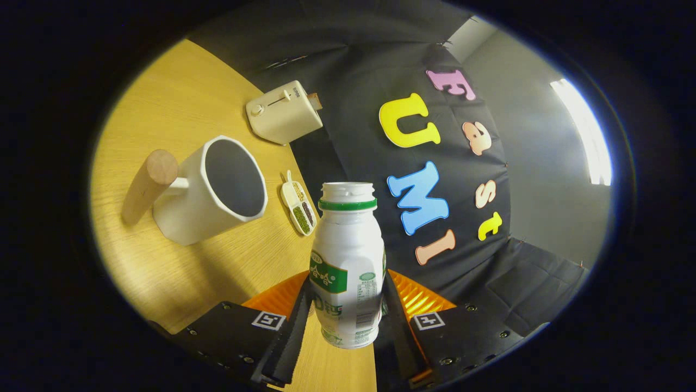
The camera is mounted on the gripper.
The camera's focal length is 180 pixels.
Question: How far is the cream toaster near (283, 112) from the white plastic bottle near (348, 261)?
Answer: Best guess: 54.6 cm.

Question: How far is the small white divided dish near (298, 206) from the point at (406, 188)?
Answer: Best guess: 63.8 cm.

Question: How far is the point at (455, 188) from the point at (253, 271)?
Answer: Best guess: 110.1 cm.

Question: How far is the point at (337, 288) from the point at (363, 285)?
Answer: Best guess: 1.7 cm.

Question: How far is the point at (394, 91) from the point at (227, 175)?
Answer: Best guess: 112.9 cm.

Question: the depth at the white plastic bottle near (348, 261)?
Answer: Maybe 10.0 cm.

